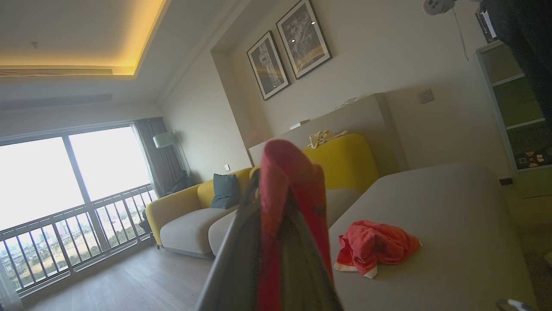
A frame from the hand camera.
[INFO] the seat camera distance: 709 millimeters
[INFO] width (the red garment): 128 millimeters
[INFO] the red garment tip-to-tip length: 179 millimeters
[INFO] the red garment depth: 510 millimeters
